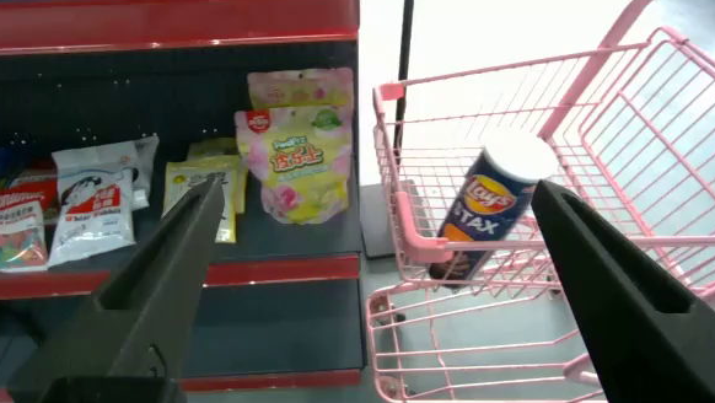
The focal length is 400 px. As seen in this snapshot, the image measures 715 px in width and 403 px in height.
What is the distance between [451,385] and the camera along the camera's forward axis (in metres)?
1.002

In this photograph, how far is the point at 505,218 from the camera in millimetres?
403

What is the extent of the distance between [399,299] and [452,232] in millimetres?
722

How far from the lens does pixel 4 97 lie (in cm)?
70.4

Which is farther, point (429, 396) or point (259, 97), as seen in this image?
point (429, 396)

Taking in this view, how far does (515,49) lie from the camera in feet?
7.091

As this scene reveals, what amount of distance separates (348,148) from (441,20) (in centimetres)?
201.0

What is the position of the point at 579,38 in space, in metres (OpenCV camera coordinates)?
(1.184, -0.873, 2.200)

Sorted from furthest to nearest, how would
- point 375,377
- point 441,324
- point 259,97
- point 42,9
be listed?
point 441,324
point 375,377
point 259,97
point 42,9

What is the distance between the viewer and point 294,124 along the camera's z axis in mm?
598

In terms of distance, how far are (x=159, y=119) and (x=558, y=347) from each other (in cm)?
110.8

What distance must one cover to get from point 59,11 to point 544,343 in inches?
46.12

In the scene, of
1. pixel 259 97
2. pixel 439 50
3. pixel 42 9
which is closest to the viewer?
pixel 42 9

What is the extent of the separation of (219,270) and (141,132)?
13.93 inches

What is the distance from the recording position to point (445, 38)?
220.6cm

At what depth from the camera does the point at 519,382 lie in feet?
3.305

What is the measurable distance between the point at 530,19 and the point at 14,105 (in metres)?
2.449

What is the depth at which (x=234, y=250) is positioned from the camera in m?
0.654

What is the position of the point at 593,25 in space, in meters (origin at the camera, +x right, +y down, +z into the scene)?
(1.326, -0.992, 2.312)

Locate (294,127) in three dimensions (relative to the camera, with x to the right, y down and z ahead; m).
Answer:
(-0.095, -0.110, 0.598)

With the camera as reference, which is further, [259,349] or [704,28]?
[704,28]

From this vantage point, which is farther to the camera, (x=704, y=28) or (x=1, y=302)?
(x=704, y=28)

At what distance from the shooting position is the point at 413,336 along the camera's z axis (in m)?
1.073
